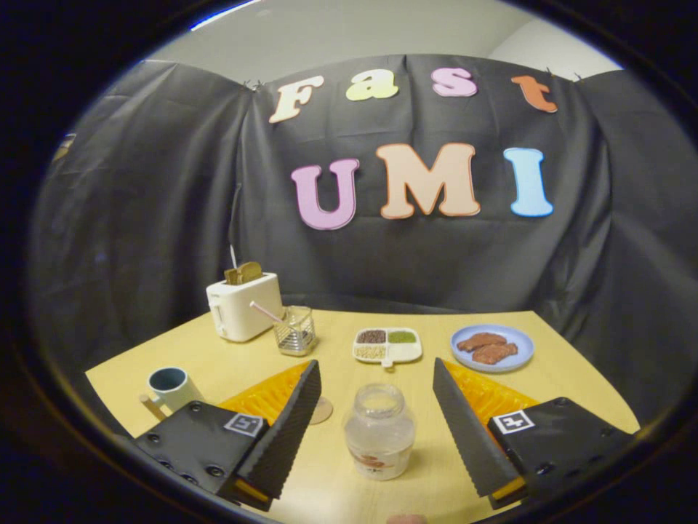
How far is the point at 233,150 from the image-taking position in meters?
1.118

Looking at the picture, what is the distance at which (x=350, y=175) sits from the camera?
88.9cm

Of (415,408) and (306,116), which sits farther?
(306,116)

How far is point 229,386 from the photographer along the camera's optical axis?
39.8 centimetres

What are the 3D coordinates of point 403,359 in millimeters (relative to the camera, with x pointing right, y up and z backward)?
(108, -232, -450)

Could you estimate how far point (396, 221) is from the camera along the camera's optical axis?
0.837m

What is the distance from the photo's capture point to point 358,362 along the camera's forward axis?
47.2 centimetres

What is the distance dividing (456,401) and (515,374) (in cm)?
39.8

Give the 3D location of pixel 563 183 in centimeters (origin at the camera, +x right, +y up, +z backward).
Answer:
(75.0, 34.7, -54.8)

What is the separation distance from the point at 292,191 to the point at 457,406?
1075 millimetres

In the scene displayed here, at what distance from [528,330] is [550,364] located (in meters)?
0.169

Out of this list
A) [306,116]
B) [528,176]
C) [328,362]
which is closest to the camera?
[328,362]

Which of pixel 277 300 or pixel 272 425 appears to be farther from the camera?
pixel 277 300

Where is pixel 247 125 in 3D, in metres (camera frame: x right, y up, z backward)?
(-0.639, 0.922, -1.103)

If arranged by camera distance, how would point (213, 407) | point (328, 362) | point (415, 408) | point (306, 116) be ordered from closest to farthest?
1. point (213, 407)
2. point (415, 408)
3. point (328, 362)
4. point (306, 116)

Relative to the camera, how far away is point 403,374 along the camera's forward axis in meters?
0.411

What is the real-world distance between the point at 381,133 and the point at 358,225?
1.458ft

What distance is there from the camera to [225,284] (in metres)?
0.594

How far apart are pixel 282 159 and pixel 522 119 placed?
1081 millimetres

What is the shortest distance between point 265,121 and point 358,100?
22.02 inches

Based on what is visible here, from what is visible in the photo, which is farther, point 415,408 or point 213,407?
point 415,408

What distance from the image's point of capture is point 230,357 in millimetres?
508

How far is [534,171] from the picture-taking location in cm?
60.0
